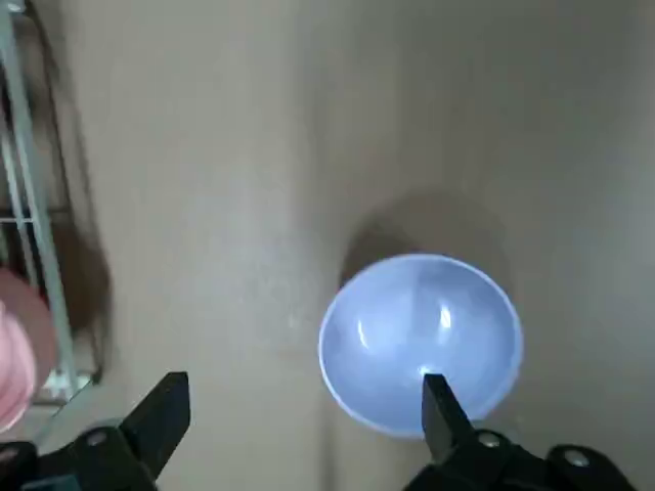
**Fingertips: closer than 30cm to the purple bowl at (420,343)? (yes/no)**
Yes.

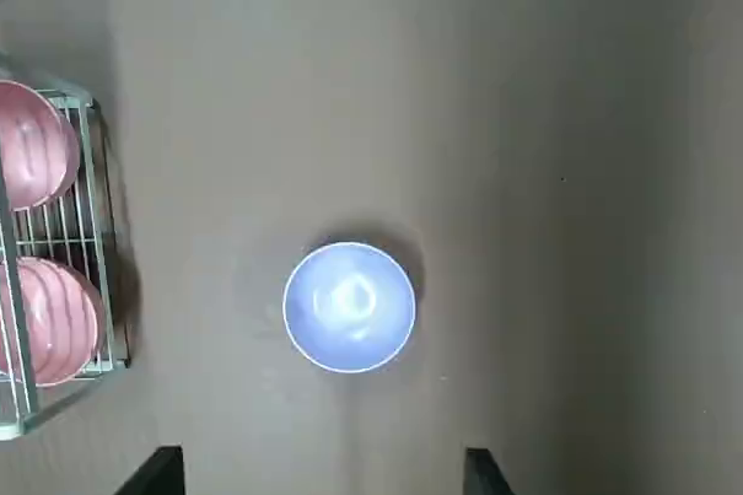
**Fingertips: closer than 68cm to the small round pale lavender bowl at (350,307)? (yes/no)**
Yes.

